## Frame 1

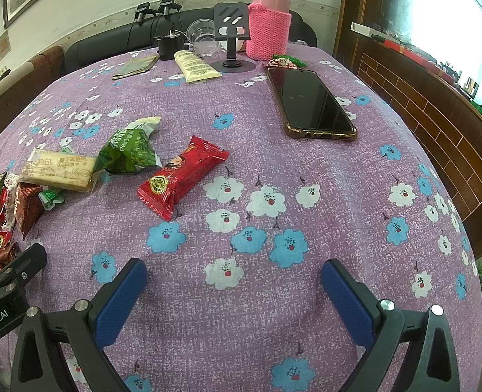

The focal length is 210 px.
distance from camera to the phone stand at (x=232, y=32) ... 259mm
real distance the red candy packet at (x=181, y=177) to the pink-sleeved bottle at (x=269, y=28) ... 314mm
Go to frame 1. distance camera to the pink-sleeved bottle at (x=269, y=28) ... 263mm
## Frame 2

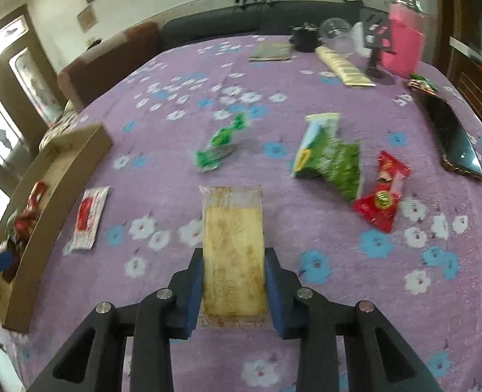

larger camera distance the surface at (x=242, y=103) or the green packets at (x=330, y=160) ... The surface at (x=242, y=103)
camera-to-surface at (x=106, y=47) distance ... 916mm
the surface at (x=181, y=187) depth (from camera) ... 177mm
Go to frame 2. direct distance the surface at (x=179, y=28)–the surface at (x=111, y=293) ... 1686mm
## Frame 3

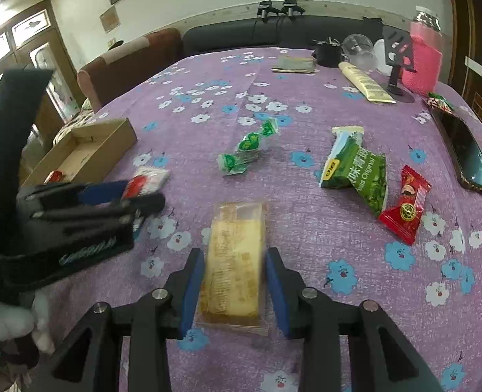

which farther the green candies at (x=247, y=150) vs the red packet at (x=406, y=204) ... The green candies
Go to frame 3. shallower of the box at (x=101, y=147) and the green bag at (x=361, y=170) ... The green bag
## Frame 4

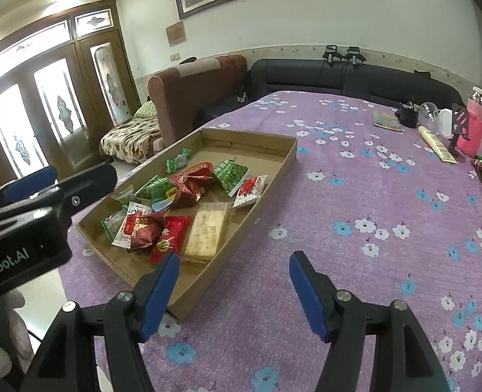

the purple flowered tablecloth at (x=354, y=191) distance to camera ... 254mm
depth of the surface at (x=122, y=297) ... 66mm
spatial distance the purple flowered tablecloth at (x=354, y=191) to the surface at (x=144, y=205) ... 290mm
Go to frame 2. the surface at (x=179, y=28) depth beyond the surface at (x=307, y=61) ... 811mm
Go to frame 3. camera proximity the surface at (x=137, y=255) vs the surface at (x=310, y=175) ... The surface at (x=137, y=255)
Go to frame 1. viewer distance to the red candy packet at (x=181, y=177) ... 128mm
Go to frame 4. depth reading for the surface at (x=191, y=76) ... 1270mm
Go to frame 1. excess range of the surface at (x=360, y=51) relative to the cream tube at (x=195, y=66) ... 557mm
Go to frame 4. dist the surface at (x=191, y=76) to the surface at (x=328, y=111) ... 1139mm
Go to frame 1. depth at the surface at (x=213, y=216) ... 130mm
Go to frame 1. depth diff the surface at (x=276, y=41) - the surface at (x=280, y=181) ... 138mm
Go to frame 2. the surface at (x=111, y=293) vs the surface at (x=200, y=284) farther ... The surface at (x=111, y=293)
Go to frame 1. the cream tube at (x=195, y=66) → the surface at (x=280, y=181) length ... 241mm
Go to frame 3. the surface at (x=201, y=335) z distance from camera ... 100mm
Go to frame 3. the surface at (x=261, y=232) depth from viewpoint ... 126mm
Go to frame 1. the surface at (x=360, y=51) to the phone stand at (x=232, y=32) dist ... 1061mm
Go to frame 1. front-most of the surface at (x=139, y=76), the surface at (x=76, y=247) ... The surface at (x=76, y=247)
